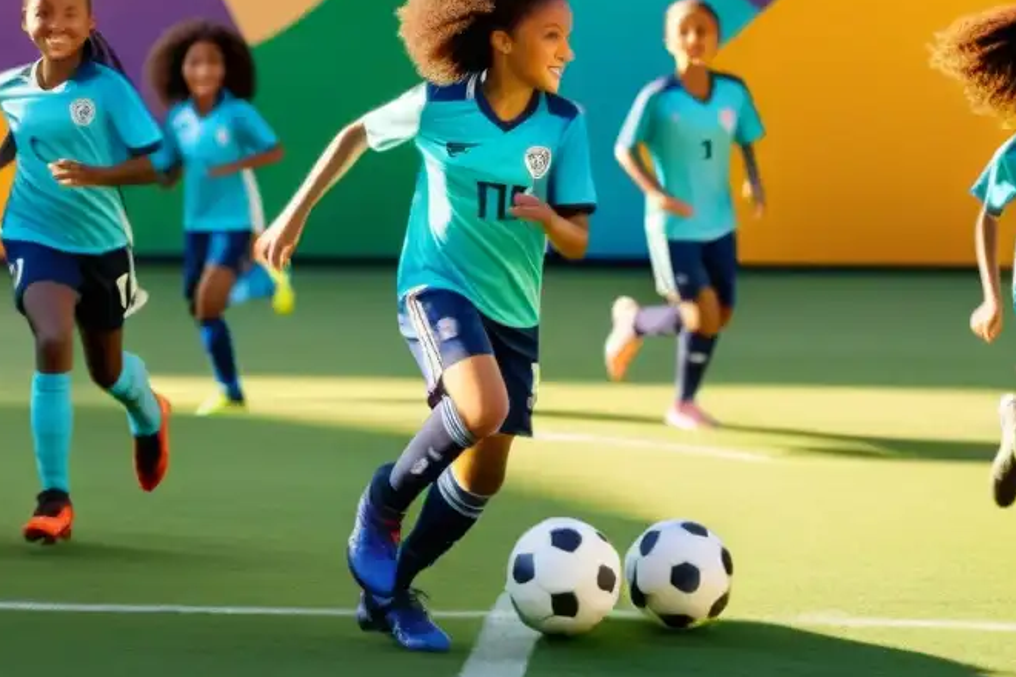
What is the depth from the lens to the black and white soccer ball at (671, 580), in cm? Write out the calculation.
Opposite edges: (677, 519), (677, 629)
Actual span across the line of sight ≈ 29.0 cm
Span in pixels = 629 - 519 = 110 px
Focal length ≈ 2060 px
Distance = focal length · actual span / span in pixels = 2060 · 29.0 / 110 = 543.1 cm
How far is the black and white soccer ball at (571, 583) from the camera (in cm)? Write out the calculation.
Opposite edges: (565, 517), (565, 635)
Actual span across the line of sight ≈ 30.3 cm
Span in pixels = 635 - 517 = 118 px
Distance = focal length · actual span / span in pixels = 2060 · 30.3 / 118 = 529.0 cm
